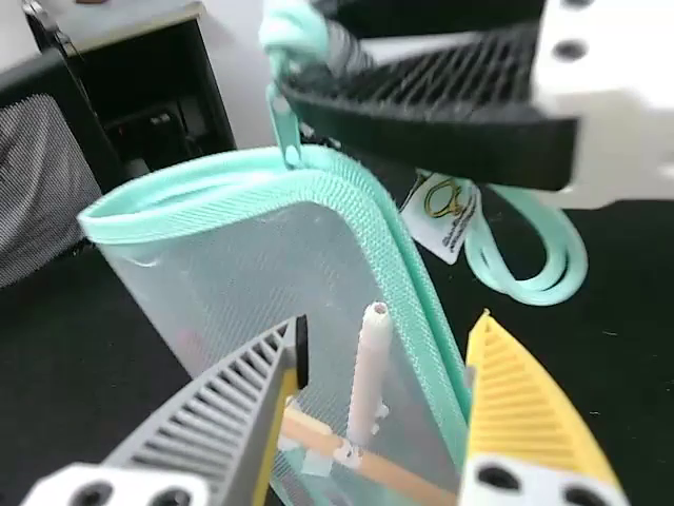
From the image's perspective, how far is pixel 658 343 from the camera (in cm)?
32.7

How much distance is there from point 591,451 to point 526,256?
0.35m

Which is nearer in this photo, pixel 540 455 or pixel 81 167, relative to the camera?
pixel 540 455

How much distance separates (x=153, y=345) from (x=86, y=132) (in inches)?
15.02

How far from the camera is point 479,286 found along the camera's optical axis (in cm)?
38.7

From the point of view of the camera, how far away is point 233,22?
168.3 cm

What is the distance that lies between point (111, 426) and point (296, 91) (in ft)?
1.08

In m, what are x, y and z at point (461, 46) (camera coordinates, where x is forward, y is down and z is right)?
(0.086, -0.036, 0.024)

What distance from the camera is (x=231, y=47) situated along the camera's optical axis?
1.74 metres

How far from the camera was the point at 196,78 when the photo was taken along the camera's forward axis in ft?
5.67

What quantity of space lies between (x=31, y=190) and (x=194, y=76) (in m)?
1.20

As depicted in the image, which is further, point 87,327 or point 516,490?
point 87,327

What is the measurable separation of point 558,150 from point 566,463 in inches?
1.91

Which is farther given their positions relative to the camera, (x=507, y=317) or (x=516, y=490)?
(x=507, y=317)

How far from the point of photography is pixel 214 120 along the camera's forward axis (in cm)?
185.2

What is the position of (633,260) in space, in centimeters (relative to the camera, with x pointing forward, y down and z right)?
(38.1, 1.0, 24.4)

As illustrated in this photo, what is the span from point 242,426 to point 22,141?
0.65 m

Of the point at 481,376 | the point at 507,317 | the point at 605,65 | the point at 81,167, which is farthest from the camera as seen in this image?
the point at 81,167

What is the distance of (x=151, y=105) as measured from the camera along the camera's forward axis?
5.554ft

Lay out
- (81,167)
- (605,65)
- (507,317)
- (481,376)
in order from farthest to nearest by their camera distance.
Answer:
1. (81,167)
2. (507,317)
3. (481,376)
4. (605,65)

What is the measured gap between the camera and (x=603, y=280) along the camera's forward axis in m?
0.37

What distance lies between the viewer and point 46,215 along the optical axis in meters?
0.69

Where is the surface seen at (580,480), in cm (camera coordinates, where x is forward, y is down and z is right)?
(6.9, 3.4, 3.7)
